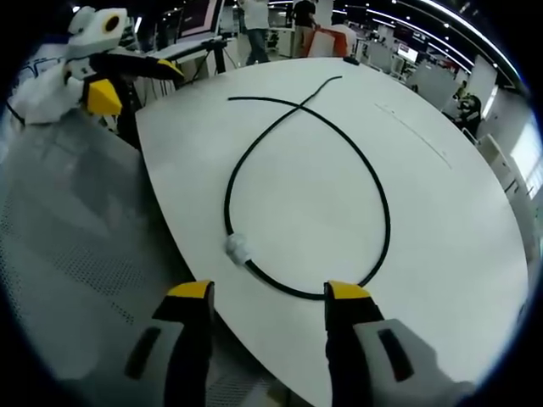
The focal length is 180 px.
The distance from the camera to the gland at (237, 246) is 18 cm.
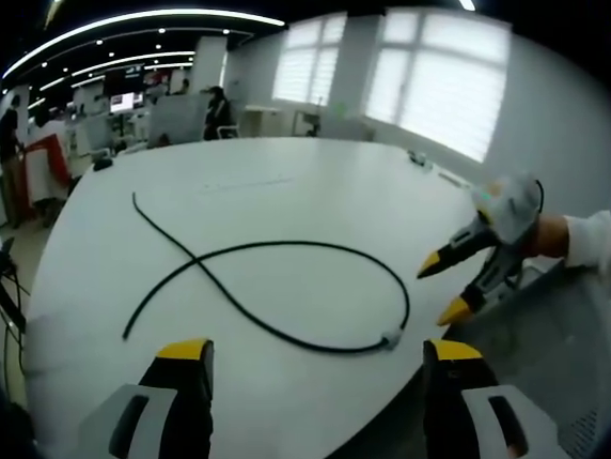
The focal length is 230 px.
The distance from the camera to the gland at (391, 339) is 26 cm.
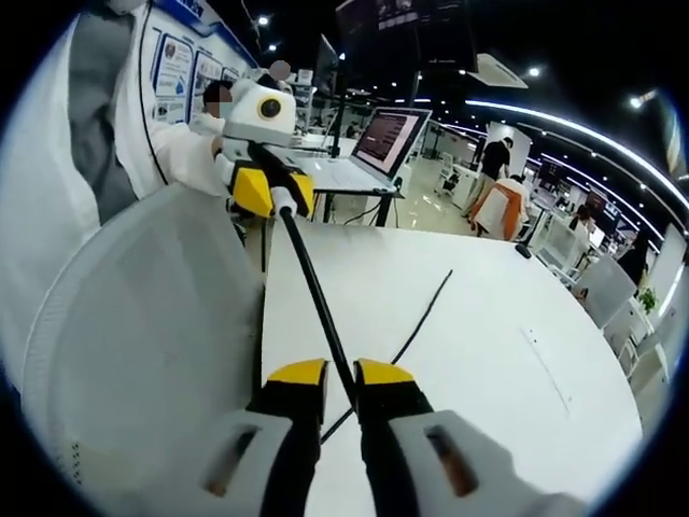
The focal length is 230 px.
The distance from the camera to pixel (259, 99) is 18 cm.
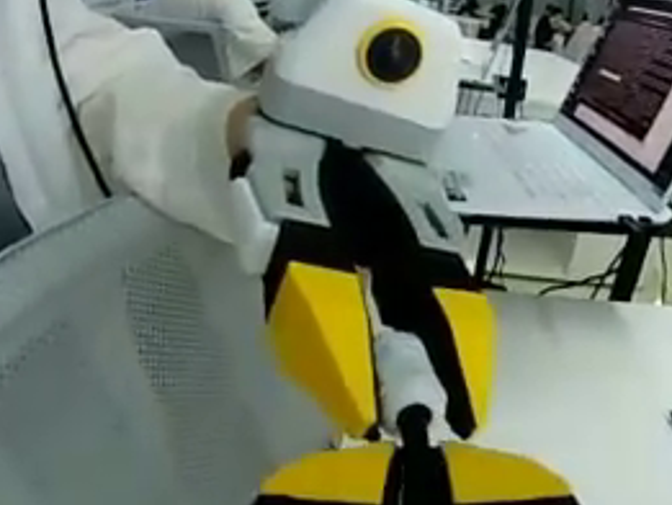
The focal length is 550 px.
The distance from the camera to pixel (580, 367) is 51 cm.
